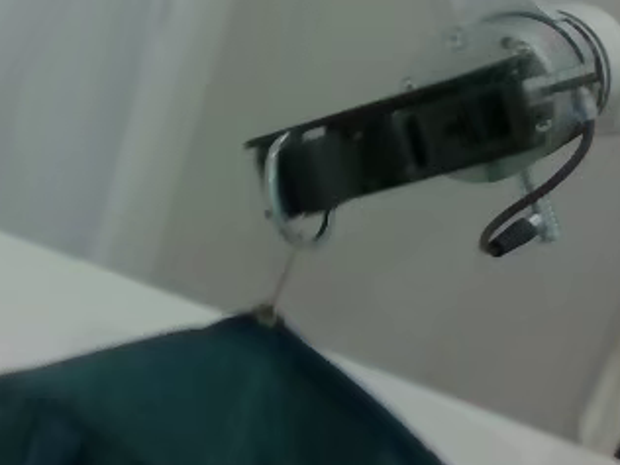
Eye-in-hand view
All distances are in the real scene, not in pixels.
[INFO] Euclidean distance point (450, 326) to point (140, 20): 0.7 metres.
[INFO] point (426, 232) depth: 1.6 metres.
[INFO] point (593, 416) to point (426, 232) straight line: 0.3 metres.
[INFO] camera range gap point (140, 20) over point (48, 50): 0.2 metres.
[INFO] further back: point (69, 51) or point (593, 416): Point (593, 416).
[INFO] distance from camera to point (528, 310): 1.6 metres.
